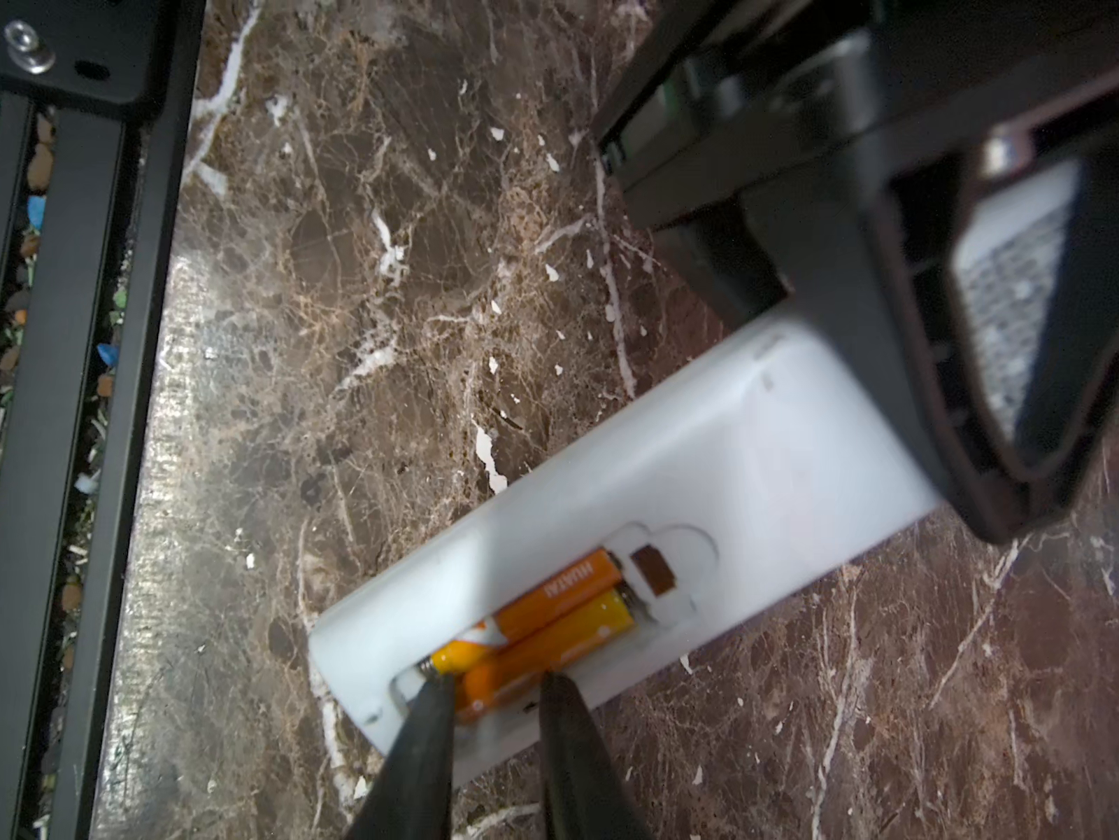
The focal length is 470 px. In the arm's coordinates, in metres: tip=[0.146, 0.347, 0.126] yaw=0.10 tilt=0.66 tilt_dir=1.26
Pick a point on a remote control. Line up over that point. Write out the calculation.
Remote control: at (699, 465)
Going straight down, the gripper lands at: (486, 701)
Offset right in the picture ≈ 0.032 m
Offset up in the picture ≈ 0.043 m
Picture right, in the arm's axes = (cos(yaw), sin(yaw)) = (cos(0.10), sin(0.10)) = (0.995, 0.100)
Picture up, in the arm's axes = (-sin(yaw), cos(yaw)) = (-0.100, 0.995)
Move = offset right × picture right + offset up × picture up = 0.032 × (0.995, 0.100) + 0.043 × (-0.100, 0.995) = (0.028, 0.046) m
Goal = tip + move = (0.146, 0.347) + (0.028, 0.046) = (0.174, 0.393) m
Length of the move = √(0.028² + 0.046²) = 0.054 m
Already lined up (within 0.02 m)? 0.054 ≥ 0.02, so no
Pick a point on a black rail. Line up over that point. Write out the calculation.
Black rail: at (68, 436)
Going straight down, the gripper lands at: (486, 701)
Offset right in the picture ≈ -0.126 m
Offset up in the picture ≈ 0.061 m
Picture right, in the arm's axes = (cos(yaw), sin(yaw)) = (cos(0.10), sin(0.10)) = (0.995, 0.100)
Picture up, in the arm's axes = (-sin(yaw), cos(yaw)) = (-0.100, 0.995)
Move = offset right × picture right + offset up × picture up = -0.126 × (0.995, 0.100) + 0.061 × (-0.100, 0.995) = (-0.131, 0.048) m
Goal = tip + move = (0.146, 0.347) + (-0.131, 0.048) = (0.015, 0.395) m
Length of the move = √((-0.131)² + 0.048²) = 0.140 m
Already lined up (within 0.02 m)? 0.140 ≥ 0.02, so no
